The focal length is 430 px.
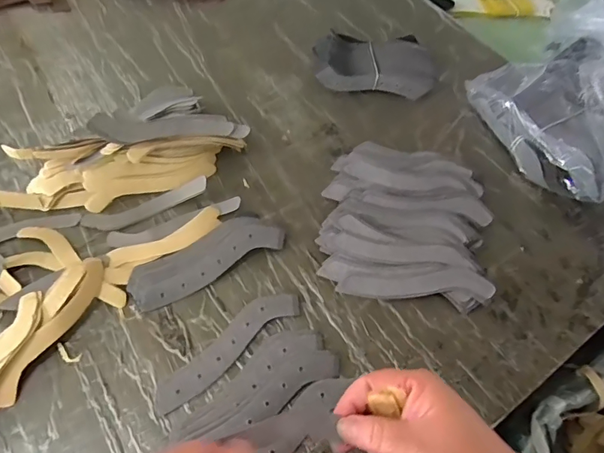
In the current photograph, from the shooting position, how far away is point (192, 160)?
1.681ft

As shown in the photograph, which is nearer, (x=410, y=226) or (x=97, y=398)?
(x=97, y=398)

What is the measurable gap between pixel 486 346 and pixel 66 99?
60.4cm

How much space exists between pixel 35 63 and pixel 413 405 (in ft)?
2.178

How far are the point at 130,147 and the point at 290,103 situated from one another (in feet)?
0.767

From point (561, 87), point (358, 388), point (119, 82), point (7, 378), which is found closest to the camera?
point (358, 388)

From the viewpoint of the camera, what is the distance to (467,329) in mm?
440

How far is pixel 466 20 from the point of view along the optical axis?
897mm

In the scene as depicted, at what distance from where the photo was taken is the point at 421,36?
2.330ft

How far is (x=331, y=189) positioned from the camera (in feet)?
1.667

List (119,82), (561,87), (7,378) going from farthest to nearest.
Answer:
(119,82), (561,87), (7,378)

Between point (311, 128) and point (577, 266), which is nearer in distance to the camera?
point (577, 266)

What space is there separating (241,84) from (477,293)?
42.6 centimetres

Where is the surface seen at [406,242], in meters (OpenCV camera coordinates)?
(0.116, 0.018, 0.475)

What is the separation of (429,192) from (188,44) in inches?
17.09

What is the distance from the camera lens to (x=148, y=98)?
1.930 ft

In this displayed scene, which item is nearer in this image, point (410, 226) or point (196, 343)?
point (196, 343)

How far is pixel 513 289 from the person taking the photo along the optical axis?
0.465 metres

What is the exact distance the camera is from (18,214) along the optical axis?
0.478 meters

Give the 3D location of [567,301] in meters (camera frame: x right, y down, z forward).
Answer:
(0.285, 0.080, 0.460)

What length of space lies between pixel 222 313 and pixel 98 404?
0.133 meters

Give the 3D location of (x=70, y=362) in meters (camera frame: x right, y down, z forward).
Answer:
(-0.215, 0.126, 0.397)

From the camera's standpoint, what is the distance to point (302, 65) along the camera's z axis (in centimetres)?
65.1
